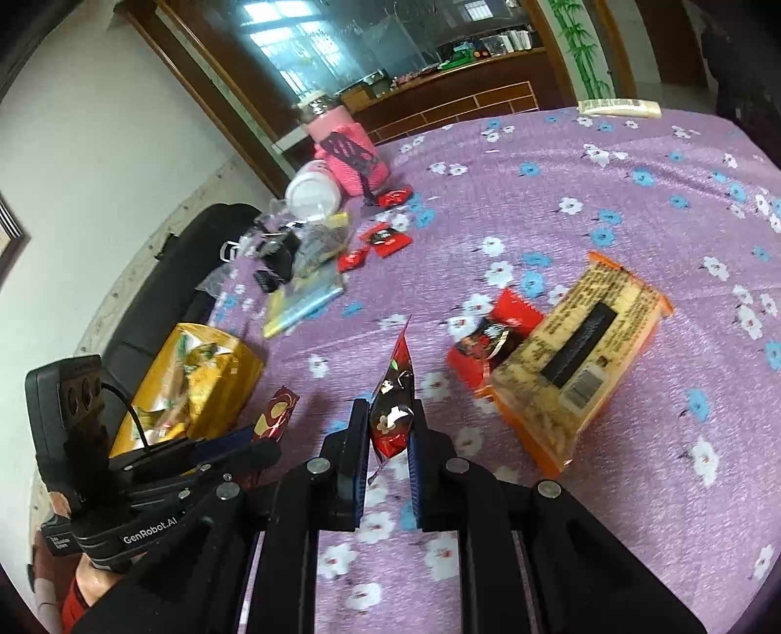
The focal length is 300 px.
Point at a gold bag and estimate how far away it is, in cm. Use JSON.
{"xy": [220, 386], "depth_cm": 24.9}
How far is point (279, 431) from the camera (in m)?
0.17
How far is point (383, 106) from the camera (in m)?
0.86
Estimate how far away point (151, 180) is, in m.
1.02
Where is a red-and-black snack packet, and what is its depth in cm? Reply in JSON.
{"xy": [394, 395], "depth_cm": 11.4}
